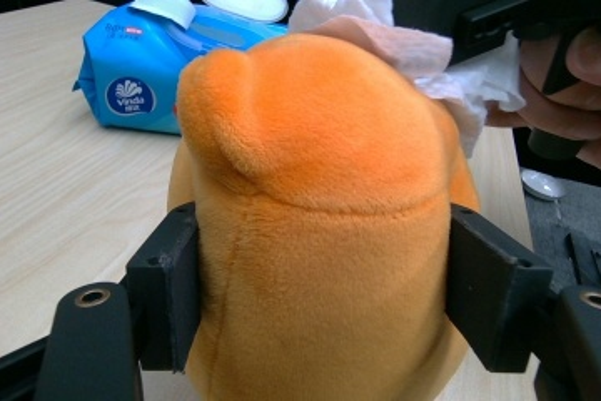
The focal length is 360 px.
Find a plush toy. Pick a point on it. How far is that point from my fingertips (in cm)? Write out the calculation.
Where the fingertips would meet: pixel (318, 224), depth ≈ 11.4 cm
Plush toy: pixel (318, 201), depth ≈ 6.7 cm
Ahead = object depth - fingertip depth = 6.7 - 11.4 = -4.7 cm
Right of the fingertips ≈ -0.4 cm
Down from the fingertips ≈ -0.7 cm
Distance = sqrt(ahead^2 + right^2 + down^2) = sqrt((-4.7)^2 + (-0.4)^2 + (-0.7)^2) = 4.8 cm
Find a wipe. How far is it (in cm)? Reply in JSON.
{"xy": [434, 57], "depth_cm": 9.6}
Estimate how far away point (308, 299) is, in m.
0.07
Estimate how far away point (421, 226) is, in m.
0.07
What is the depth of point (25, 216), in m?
0.21
